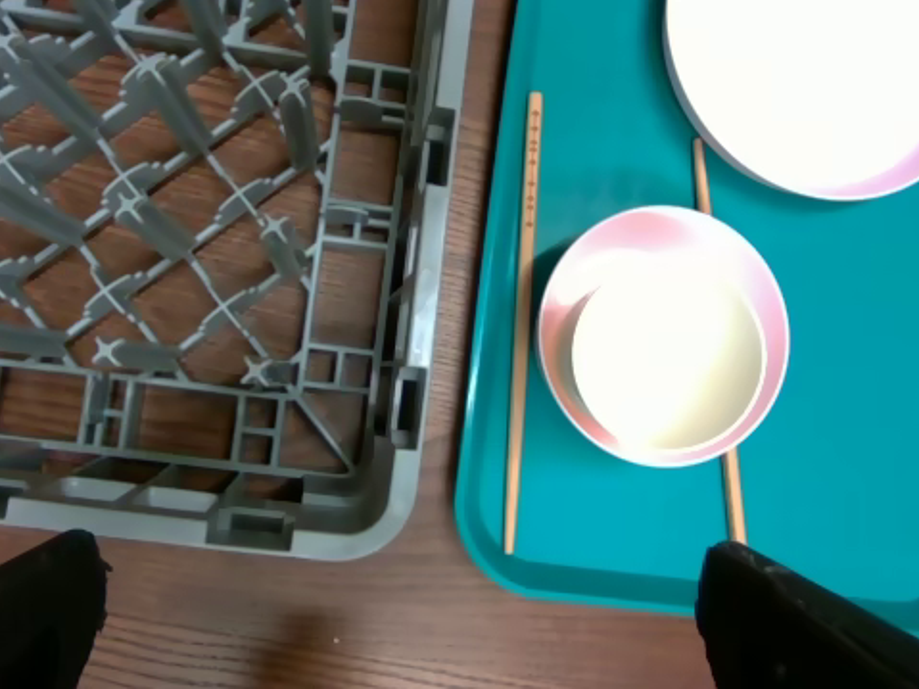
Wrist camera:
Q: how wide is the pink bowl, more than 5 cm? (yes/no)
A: yes
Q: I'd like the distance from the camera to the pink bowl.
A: about 28.7 cm
